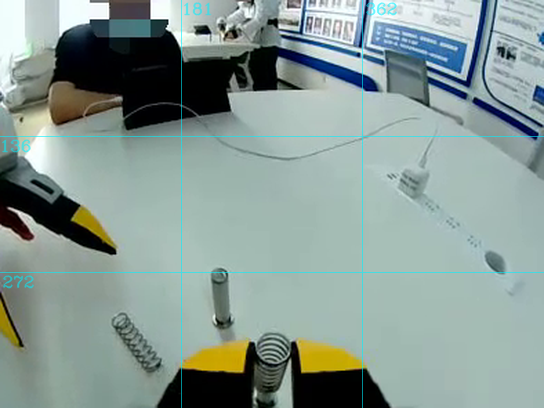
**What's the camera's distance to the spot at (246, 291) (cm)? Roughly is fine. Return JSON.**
{"answer_cm": 24}

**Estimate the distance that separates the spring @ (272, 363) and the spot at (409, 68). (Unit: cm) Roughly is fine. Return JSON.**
{"answer_cm": 205}

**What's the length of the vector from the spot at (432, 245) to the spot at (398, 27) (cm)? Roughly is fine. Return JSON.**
{"answer_cm": 248}

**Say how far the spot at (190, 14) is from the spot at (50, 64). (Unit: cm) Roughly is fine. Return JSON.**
{"answer_cm": 206}

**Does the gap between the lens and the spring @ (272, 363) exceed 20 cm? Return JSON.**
{"answer": false}

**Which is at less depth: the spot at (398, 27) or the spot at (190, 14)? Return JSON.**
{"answer": "spot at (398, 27)"}

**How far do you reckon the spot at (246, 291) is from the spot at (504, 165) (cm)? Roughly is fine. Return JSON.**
{"answer_cm": 73}

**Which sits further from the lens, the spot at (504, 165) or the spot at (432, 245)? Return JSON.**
{"answer": "spot at (504, 165)"}

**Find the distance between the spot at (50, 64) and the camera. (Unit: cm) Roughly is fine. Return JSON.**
{"answer_cm": 271}

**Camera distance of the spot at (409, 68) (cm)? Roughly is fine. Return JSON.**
{"answer_cm": 165}

